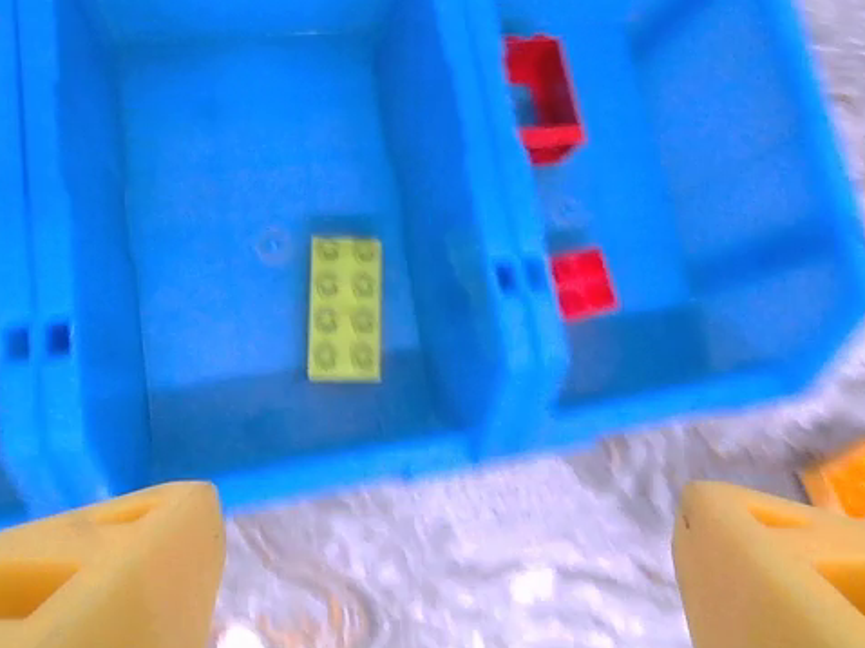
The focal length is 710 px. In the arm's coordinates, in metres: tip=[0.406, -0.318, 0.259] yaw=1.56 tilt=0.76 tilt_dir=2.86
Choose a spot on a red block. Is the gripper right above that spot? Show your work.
Red block: at (583, 281)
Going straight down, the gripper lands at: (324, 479)
Gap right in the picture ≈ 0.125 m
Gap up in the picture ≈ 0.091 m
Picture right, in the arm's axes = (cos(yaw), sin(yaw)) = (cos(1.56), sin(1.56)) = (0.011, 1.000)
Picture up, in the arm's axes = (-sin(yaw), cos(yaw)) = (-1.000, 0.011)
Move = gap right × picture right + gap up × picture up = 0.125 × (0.011, 1.000) + 0.091 × (-1.000, 0.011) = (-0.090, 0.126) m
Target = tip + move = (0.406, -0.318) + (-0.090, 0.126) = (0.316, -0.192) m
Length of the move = √((-0.090)² + 0.126²) = 0.155 m
Lined up (within 0.02 m)? 0.155 ≥ 0.02, so no
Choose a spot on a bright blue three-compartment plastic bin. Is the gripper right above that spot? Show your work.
Bright blue three-compartment plastic bin: at (241, 46)
Going straight down, the gripper lands at: (324, 479)
Gap right in the picture ≈ -0.047 m
Gap up in the picture ≈ 0.205 m
Picture right, in the arm's axes = (cos(yaw), sin(yaw)) = (cos(1.56), sin(1.56)) = (0.011, 1.000)
Picture up, in the arm's axes = (-sin(yaw), cos(yaw)) = (-1.000, 0.011)
Move = gap right × picture right + gap up × picture up = -0.047 × (0.011, 1.000) + 0.205 × (-1.000, 0.011) = (-0.206, -0.045) m
Target = tip + move = (0.406, -0.318) + (-0.206, -0.045) = (0.200, -0.363) m
Length of the move = √((-0.206)² + (-0.045)²) = 0.211 m
Lined up (within 0.02 m)? 0.211 ≥ 0.02, so no
